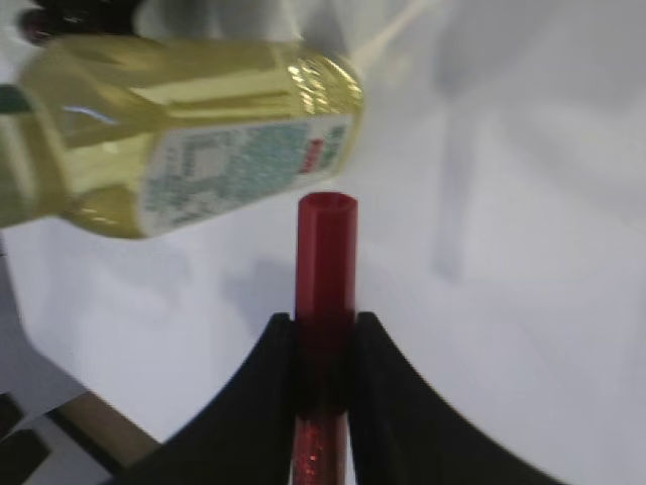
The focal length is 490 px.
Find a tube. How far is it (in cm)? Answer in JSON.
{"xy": [325, 263], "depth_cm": 9.9}
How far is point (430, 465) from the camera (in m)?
0.06
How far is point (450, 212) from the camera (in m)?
0.23
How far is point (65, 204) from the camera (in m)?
0.16
